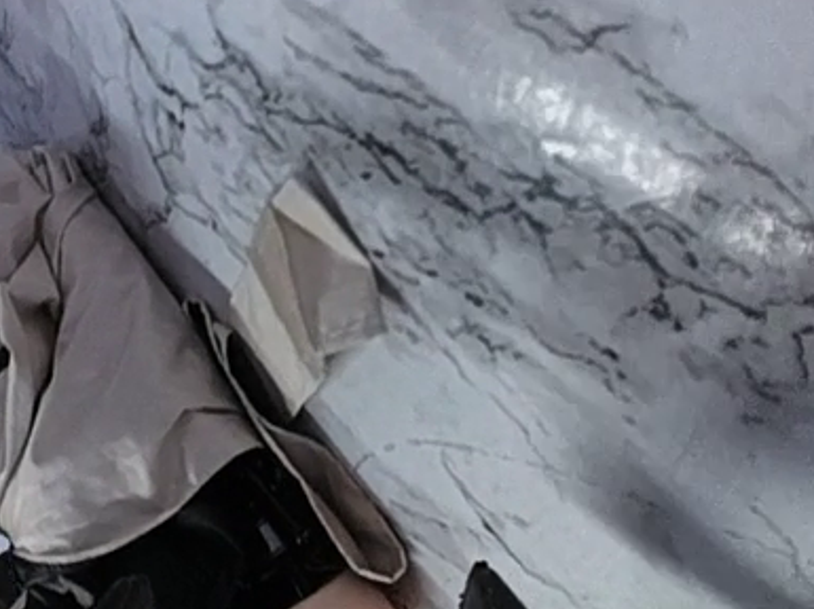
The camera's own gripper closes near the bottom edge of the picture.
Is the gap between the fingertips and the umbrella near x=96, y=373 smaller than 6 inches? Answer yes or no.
yes
